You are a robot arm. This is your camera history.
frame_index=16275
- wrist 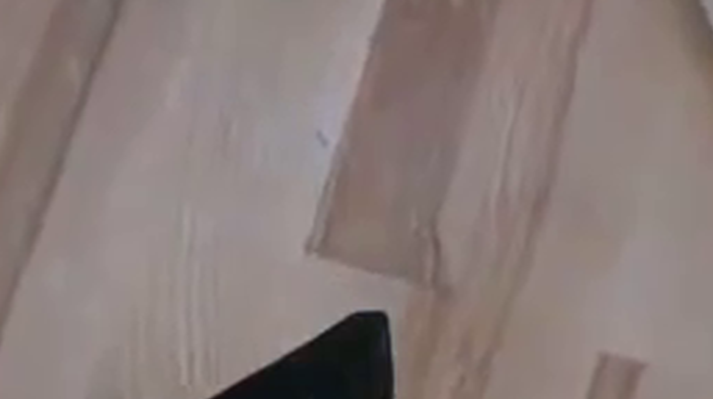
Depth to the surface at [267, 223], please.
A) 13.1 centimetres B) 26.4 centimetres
B
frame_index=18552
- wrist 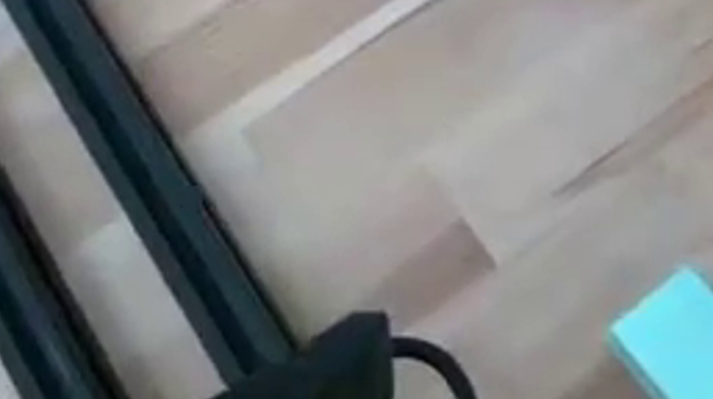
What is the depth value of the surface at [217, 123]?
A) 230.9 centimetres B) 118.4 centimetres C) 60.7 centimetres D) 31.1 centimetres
D
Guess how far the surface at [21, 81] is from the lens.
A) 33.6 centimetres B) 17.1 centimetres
A
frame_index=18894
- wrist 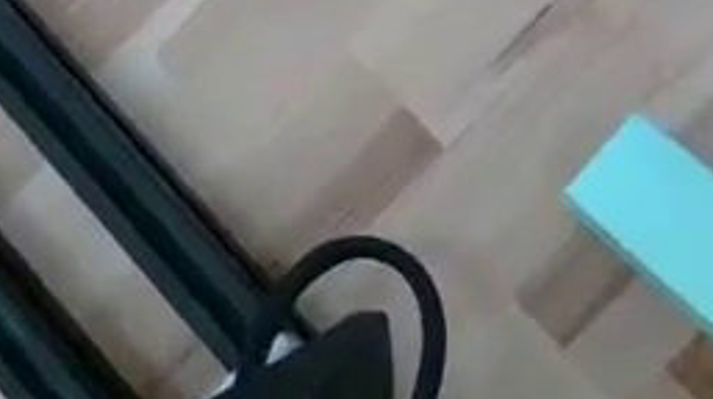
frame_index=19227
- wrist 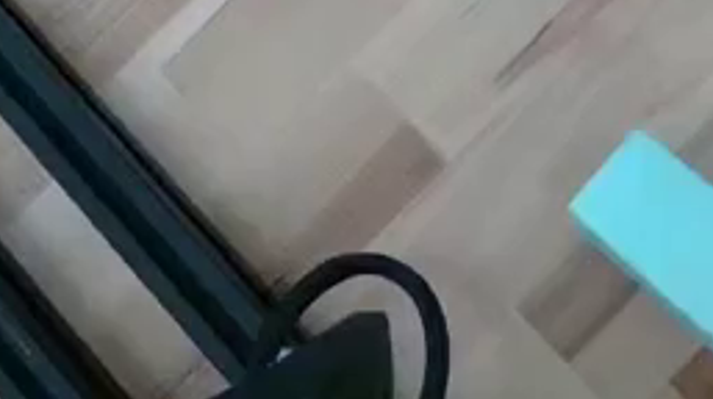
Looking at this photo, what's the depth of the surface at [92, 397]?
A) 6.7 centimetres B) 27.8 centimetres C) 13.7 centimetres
B
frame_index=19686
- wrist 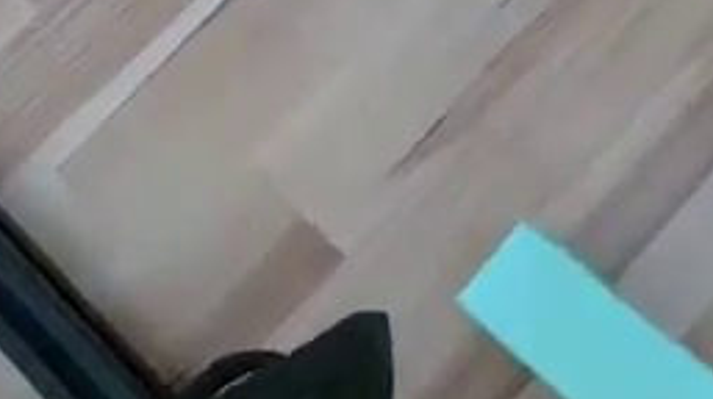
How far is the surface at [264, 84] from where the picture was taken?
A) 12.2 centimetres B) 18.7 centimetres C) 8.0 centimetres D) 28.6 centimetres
D
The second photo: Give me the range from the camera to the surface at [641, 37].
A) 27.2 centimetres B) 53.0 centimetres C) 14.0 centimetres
A
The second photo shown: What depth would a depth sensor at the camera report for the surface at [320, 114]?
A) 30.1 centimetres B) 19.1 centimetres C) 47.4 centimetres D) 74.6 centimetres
A
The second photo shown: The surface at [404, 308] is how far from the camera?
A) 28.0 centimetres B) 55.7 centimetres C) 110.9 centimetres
A
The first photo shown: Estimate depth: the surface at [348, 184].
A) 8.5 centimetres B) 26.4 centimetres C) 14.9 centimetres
B
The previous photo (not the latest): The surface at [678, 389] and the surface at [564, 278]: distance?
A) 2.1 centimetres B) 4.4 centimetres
B
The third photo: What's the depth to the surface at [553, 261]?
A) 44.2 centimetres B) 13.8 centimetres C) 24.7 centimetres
C
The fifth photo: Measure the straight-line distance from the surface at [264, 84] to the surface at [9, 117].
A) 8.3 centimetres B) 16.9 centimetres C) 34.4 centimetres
A
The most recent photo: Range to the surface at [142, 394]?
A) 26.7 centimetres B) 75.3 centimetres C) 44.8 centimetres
A
